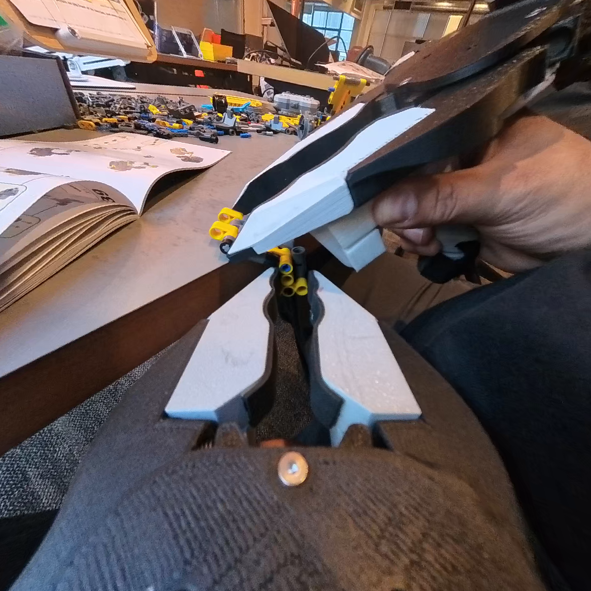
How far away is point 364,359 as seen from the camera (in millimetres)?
79

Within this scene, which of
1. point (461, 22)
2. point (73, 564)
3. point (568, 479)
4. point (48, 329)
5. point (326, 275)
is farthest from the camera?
point (461, 22)

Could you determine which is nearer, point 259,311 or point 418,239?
point 259,311

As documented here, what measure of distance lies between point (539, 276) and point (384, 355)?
87 mm

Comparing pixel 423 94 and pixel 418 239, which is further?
pixel 418 239

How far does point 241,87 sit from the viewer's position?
2.047 meters

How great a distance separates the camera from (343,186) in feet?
0.312

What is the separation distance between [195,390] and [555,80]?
19.5cm

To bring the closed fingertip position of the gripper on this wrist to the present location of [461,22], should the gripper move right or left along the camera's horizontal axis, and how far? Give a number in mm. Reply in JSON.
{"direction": "right", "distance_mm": 2542}

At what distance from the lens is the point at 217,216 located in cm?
16.7

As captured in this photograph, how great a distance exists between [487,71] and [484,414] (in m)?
0.120

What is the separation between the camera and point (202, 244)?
0.141 metres

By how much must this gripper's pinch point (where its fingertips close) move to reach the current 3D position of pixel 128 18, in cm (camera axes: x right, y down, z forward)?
(-34.6, -56.0, 36.3)

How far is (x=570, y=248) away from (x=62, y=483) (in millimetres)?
935

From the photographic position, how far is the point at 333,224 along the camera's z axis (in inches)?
4.58

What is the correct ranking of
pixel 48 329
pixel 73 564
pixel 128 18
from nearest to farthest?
pixel 73 564, pixel 48 329, pixel 128 18

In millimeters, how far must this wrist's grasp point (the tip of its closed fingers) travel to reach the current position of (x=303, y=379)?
752

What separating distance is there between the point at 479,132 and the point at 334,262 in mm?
151

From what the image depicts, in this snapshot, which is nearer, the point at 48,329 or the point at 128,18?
the point at 48,329

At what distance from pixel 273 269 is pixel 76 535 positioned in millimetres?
105

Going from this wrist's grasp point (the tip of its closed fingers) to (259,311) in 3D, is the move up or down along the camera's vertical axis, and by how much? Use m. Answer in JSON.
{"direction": "down", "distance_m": 0.021}

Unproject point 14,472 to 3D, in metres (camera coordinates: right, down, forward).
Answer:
(-0.657, 0.415, 0.580)

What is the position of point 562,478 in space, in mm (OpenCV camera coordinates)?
(68, 47, 63)

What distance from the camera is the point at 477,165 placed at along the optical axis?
0.118 metres

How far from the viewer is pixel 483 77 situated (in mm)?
86

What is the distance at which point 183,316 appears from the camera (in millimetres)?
123

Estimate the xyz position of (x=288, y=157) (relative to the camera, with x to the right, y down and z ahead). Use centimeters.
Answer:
(-0.4, -8.0, 14.4)
